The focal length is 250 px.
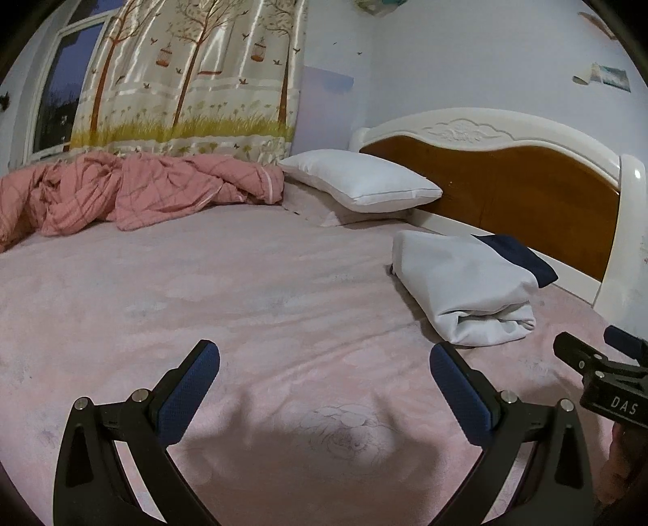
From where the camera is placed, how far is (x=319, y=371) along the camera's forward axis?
0.217 metres

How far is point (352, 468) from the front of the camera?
0.413ft

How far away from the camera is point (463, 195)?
0.786m

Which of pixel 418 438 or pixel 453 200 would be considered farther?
pixel 453 200

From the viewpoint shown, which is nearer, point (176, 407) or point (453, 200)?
point (176, 407)

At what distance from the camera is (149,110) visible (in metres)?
0.780

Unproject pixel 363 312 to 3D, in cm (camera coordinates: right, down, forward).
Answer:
(5.5, 5.7, 32.9)

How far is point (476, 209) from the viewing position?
0.748m

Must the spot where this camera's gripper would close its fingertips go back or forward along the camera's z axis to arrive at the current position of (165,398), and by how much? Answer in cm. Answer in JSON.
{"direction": "back", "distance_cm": 6.9}

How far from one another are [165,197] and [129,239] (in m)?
0.303

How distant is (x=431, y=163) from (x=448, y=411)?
0.988m

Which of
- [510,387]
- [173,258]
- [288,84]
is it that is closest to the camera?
[510,387]

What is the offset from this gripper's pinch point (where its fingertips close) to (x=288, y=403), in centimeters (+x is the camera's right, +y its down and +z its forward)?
(-2.7, 7.1, 4.6)

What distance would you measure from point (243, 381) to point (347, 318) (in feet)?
0.525

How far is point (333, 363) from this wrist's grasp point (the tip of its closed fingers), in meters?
0.115

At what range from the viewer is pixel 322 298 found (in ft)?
1.178

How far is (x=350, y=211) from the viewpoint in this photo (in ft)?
2.705

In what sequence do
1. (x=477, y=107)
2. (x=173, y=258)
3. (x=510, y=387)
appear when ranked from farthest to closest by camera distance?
1. (x=477, y=107)
2. (x=173, y=258)
3. (x=510, y=387)

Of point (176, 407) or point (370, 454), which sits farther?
point (370, 454)

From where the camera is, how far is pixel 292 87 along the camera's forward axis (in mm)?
1019

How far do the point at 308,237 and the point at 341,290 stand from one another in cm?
29.1

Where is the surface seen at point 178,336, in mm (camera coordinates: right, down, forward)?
(-161, 74, 237)

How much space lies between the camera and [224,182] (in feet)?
3.077

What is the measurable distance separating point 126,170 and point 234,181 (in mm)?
474

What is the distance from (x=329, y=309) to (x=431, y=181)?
0.762 m

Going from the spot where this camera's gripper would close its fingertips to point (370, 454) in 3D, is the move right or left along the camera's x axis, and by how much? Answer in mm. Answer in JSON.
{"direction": "right", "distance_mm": 34}

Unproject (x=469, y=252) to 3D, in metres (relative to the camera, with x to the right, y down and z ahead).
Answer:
(0.203, -0.024, 0.302)
